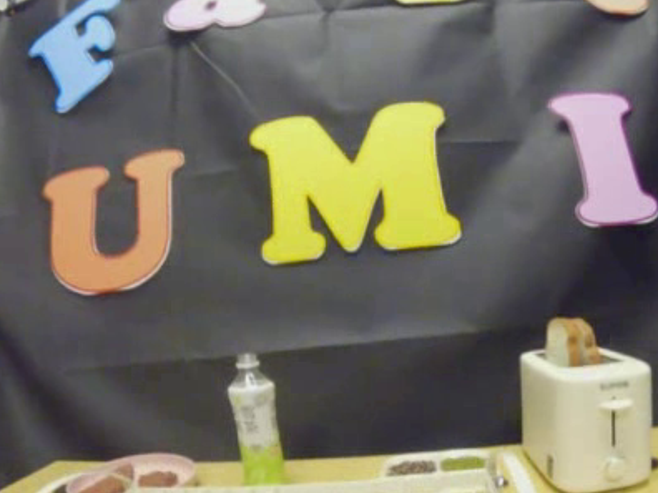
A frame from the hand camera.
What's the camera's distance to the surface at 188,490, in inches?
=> 19.8 inches
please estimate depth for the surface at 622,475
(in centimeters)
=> 47.4 centimeters
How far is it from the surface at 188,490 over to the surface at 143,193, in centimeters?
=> 67.0 centimeters
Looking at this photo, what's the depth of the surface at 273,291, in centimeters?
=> 92.6 centimeters
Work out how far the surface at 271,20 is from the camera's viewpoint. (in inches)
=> 41.1 inches
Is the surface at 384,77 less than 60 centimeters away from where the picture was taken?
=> no
